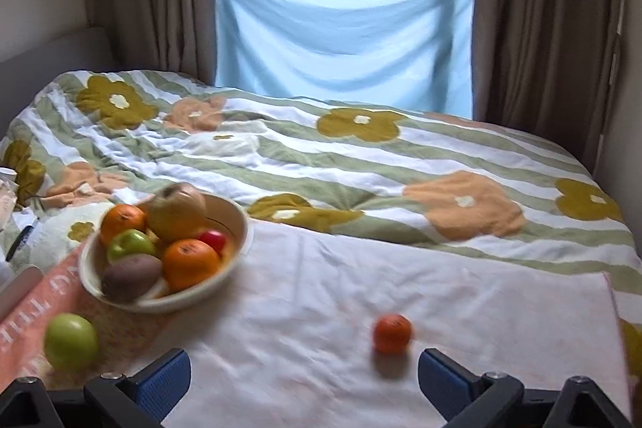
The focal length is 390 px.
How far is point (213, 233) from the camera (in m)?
0.420
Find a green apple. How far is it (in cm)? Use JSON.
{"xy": [71, 344], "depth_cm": 29.7}
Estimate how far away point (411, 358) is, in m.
0.324
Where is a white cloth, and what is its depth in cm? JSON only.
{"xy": [289, 379], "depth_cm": 31.4}
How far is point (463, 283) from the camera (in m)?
0.390
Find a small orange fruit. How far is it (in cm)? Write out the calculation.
Position in the image: (190, 262)
Edge pixels: (163, 274), (213, 249)
Size in pixels = √((213 - 163)² + (274 - 249)²) = 56 px
Real size ≈ 5.5 cm
Depth = focal length × real size / size in pixels = 390 × 5.5 / 56 = 38.3 cm
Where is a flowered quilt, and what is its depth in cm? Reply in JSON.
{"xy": [422, 179], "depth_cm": 91.6}
